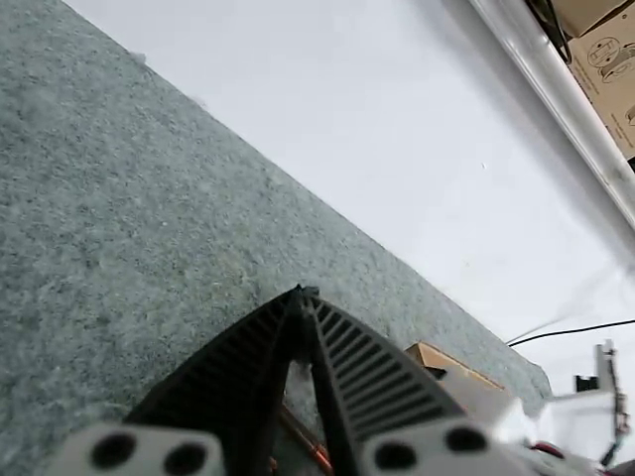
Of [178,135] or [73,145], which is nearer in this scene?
[73,145]

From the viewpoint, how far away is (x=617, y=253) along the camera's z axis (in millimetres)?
591

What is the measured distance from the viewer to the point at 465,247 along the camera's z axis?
569mm

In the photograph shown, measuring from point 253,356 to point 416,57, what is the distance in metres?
0.38

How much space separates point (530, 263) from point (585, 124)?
0.21m

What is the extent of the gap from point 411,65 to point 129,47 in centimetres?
25.2

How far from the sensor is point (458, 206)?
52.7cm

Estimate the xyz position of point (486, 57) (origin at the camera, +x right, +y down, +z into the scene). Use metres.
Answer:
(0.157, -0.167, 0.416)

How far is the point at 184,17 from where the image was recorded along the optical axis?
37.9 centimetres

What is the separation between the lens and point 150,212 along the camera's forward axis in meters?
0.29

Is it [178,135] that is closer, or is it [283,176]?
[178,135]

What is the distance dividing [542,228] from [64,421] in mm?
541

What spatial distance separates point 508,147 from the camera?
1.572 ft

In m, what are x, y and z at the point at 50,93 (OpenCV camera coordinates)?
(-0.173, -0.093, 0.290)

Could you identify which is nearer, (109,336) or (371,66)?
(109,336)

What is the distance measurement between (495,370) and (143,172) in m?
0.50

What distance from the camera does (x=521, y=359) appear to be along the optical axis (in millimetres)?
696

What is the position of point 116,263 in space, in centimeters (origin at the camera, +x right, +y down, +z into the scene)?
(-11.1, 1.4, 24.8)

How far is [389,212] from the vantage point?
52.5cm

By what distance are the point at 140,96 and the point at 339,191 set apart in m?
0.23

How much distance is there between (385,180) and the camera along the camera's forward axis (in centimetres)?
49.7

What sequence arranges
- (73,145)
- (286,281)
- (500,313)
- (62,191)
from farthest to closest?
(500,313), (286,281), (73,145), (62,191)

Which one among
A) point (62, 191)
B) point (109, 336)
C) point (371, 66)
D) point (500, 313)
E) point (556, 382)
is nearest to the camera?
point (109, 336)
